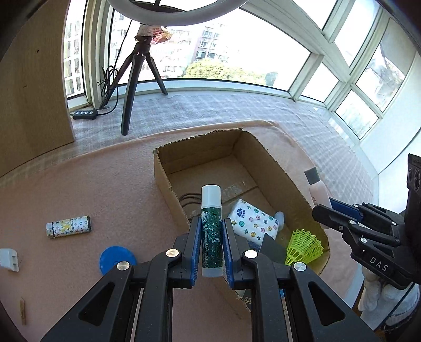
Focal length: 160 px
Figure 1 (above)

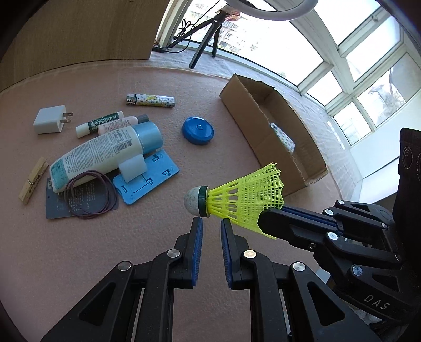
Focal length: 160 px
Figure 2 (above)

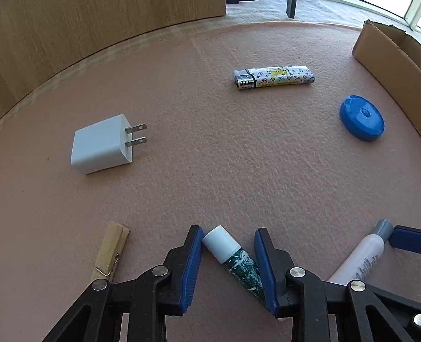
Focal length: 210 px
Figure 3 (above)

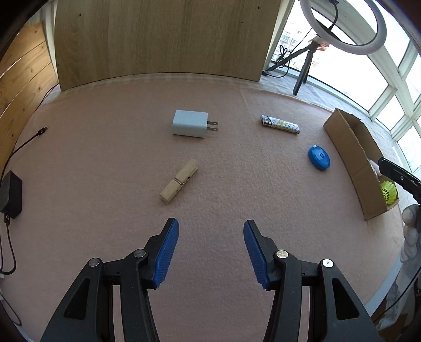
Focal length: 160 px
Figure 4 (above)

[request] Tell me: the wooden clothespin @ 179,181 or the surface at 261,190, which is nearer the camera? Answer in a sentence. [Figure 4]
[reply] Of the wooden clothespin @ 179,181 and the surface at 261,190, the one in front from the camera's view is the wooden clothespin @ 179,181.
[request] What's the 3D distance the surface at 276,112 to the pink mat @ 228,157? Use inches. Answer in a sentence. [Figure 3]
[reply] Between the surface at 276,112 and the pink mat @ 228,157, the distance is 2.4 inches.
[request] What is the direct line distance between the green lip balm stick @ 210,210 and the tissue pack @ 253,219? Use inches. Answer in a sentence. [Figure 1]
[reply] The straight-line distance between the green lip balm stick @ 210,210 and the tissue pack @ 253,219 is 4.6 inches.
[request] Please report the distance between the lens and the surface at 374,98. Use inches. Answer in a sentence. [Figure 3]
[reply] The z-distance from the camera to the surface at 374,98 is 6.8 inches.
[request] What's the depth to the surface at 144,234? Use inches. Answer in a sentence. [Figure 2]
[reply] Relative to the camera, the surface at 144,234 sits at a depth of 6.0 inches.
